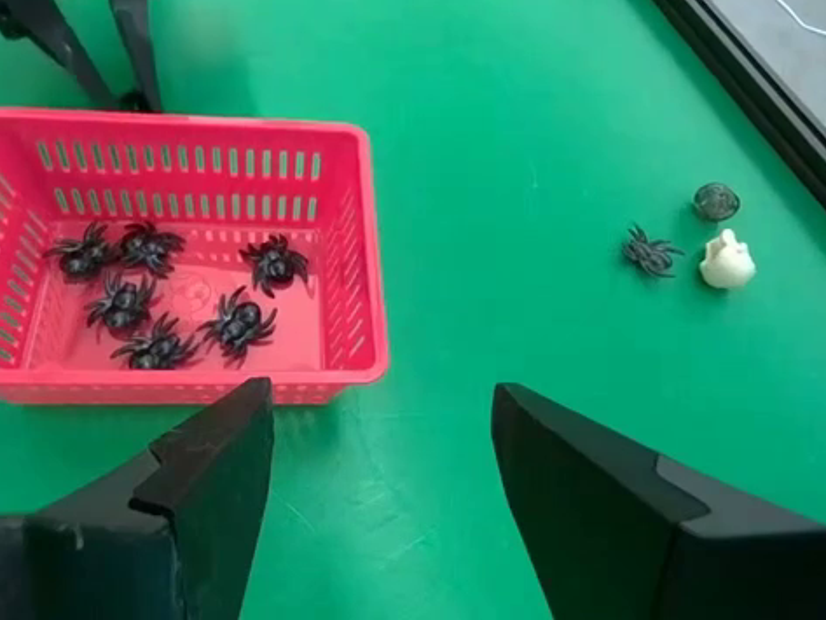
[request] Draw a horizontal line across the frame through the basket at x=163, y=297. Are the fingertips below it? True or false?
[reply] true
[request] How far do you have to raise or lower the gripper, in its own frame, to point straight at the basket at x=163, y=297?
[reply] 3 centimeters down
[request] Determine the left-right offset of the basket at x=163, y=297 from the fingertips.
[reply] 9 centimeters to the left
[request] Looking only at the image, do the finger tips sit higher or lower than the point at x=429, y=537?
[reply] higher
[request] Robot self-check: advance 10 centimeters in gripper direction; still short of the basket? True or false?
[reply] true
